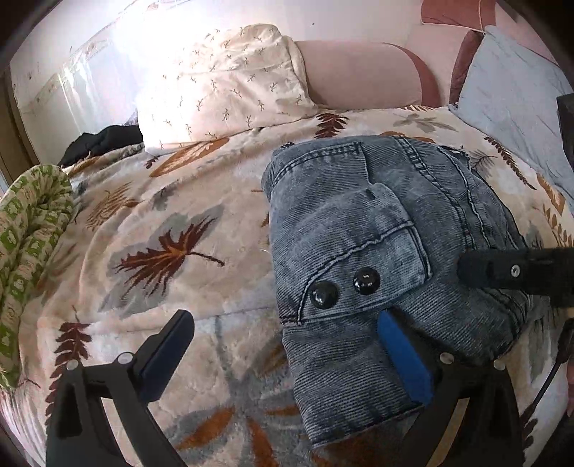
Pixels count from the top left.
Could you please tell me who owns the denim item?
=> I can't tell from the photo who owns it.
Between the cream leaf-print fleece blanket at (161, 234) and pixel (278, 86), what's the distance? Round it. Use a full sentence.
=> A straight line from the cream leaf-print fleece blanket at (161, 234) to pixel (278, 86) would be 33 cm long.
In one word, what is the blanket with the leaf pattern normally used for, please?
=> Warmth
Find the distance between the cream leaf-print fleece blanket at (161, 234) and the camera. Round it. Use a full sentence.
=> From where the picture was taken, the cream leaf-print fleece blanket at (161, 234) is about 21 cm away.
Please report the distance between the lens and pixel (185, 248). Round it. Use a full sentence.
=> Pixel (185, 248) sits 19 cm from the camera.
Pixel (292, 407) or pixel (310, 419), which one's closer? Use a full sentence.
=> In this photo, of pixel (310, 419) and pixel (292, 407), the one closer to the camera is pixel (310, 419).
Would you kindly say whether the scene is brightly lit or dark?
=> The scene is brightly lit.
